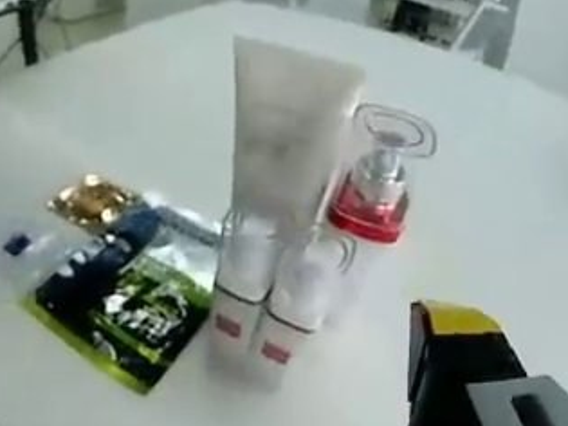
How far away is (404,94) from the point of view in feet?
2.116

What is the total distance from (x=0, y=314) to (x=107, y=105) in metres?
0.341

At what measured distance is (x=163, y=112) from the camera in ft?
1.541

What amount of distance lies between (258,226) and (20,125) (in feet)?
1.338

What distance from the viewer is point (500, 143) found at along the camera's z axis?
0.563 m

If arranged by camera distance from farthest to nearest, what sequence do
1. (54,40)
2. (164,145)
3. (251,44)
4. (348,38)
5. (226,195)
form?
(54,40), (348,38), (164,145), (226,195), (251,44)

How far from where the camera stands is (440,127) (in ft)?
1.858

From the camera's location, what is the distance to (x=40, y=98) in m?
0.451

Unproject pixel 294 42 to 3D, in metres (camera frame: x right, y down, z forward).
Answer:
(0.036, -0.371, 0.789)

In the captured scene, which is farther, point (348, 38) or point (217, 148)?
point (348, 38)

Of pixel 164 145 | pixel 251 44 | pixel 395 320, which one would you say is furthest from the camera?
pixel 164 145

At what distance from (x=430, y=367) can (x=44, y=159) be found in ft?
1.349

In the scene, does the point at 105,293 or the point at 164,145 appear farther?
the point at 164,145

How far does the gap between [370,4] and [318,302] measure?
2.424m

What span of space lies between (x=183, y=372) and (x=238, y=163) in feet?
0.459

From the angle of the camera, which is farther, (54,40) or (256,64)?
(54,40)

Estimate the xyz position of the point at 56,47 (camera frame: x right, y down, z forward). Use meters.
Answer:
(-1.797, -1.305, 2.466)

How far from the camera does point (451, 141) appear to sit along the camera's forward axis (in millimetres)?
533

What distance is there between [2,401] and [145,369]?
0.319 ft

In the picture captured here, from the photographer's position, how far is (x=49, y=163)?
35.1 centimetres

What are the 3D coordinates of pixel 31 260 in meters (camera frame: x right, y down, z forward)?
(-0.197, 0.047, 0.258)

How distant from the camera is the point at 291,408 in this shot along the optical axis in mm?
222

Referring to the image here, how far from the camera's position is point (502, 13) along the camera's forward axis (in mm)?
1532
